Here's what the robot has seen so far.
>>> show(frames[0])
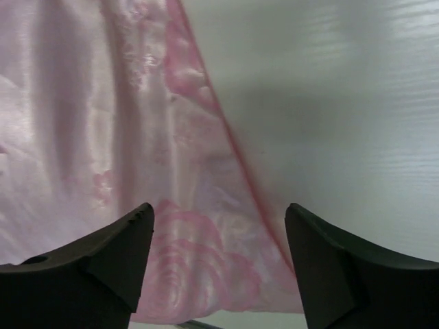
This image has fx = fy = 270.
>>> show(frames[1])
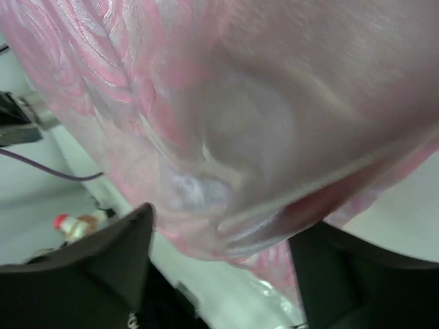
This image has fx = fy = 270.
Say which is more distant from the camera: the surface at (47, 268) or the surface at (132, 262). the surface at (132, 262)
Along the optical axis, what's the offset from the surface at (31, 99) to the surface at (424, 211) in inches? roughly -10.6 inches
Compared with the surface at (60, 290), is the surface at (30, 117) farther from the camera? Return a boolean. true
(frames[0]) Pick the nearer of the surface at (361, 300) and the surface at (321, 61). the surface at (361, 300)
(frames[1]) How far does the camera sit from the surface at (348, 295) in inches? roughly 2.9 inches
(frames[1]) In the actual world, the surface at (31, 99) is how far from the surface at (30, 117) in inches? roughly 1.3 inches
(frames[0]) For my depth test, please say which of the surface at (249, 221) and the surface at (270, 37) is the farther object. the surface at (249, 221)
